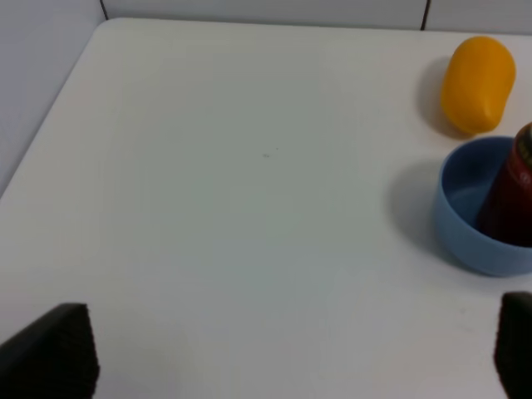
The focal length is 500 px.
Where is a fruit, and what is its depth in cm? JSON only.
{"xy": [477, 82], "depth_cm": 47.5}
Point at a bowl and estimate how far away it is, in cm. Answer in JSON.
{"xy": [462, 236], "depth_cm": 38.5}
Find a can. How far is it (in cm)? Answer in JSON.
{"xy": [511, 194], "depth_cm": 36.6}
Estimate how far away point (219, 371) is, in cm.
36.7
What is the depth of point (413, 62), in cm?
57.9
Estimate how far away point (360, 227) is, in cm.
44.1
